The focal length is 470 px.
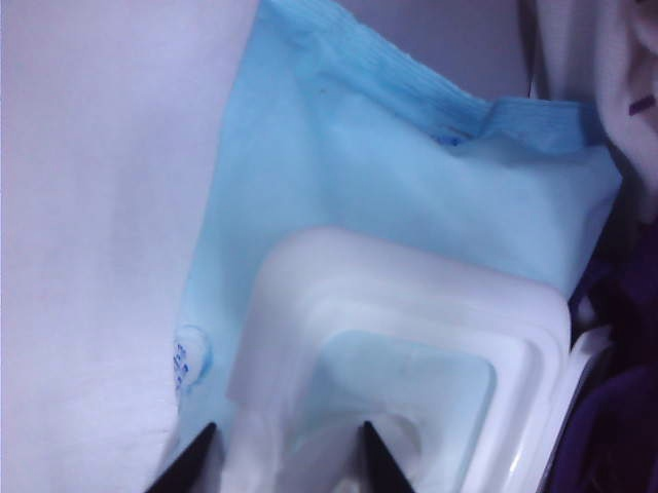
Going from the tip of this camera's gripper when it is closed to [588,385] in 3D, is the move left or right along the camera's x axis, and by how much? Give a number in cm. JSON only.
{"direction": "right", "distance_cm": 8.8}

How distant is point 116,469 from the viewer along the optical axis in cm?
18.4

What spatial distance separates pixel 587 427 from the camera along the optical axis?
146 millimetres

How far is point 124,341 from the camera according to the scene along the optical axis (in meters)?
0.174

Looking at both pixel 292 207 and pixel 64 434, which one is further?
pixel 64 434

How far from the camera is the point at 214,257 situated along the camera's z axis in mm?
158

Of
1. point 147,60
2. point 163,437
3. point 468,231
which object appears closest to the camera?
point 468,231

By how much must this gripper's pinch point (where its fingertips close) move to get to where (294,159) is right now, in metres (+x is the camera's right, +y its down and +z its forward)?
(-0.004, -0.064, 0.049)

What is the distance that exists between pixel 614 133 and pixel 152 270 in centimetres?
15.3

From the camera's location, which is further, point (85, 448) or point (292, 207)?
point (85, 448)

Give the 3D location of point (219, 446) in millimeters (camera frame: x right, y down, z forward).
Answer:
(-23, 40, 94)

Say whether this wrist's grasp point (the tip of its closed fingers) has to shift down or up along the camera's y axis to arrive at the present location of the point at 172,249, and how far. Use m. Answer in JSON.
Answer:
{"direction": "up", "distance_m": 0.036}

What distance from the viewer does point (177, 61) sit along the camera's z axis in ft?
0.514

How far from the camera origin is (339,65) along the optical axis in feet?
0.506

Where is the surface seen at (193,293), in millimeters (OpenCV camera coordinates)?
(-49, 17, 163)

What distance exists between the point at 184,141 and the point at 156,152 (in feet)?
0.034

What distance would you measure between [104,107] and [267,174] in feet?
0.201

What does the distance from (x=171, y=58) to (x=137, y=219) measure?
5.6 centimetres

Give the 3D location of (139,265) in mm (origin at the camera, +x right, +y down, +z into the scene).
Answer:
(-70, 7, 169)

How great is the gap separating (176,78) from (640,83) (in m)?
0.137

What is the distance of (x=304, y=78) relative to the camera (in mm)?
152

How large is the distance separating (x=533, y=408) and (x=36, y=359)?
0.554ft

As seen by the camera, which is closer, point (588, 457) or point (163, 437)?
point (588, 457)

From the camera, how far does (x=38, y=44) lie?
150mm

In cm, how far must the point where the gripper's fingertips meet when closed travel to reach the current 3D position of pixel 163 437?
11.2

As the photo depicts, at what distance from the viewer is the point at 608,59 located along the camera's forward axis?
0.393ft

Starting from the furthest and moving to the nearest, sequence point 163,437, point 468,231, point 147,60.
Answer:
point 163,437, point 147,60, point 468,231
